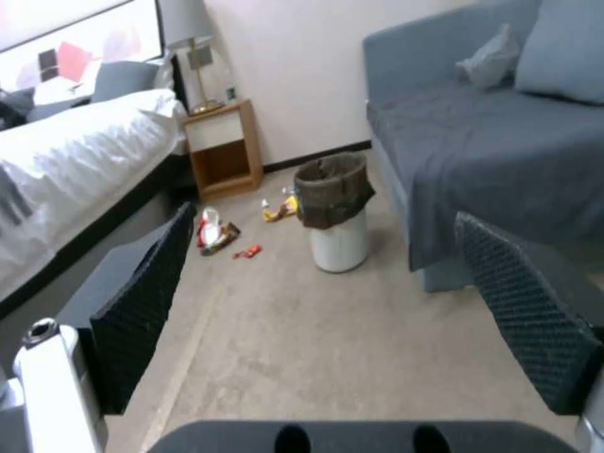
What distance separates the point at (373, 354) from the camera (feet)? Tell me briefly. 2.4 ft, roughly.
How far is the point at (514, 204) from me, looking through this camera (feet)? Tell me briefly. The point at (514, 204) sits about 2.3 ft away.
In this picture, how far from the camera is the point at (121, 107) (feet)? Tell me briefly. The camera is 4.9 ft from the point at (121, 107).
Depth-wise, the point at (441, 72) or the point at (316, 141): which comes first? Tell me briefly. I'd say the point at (441, 72).
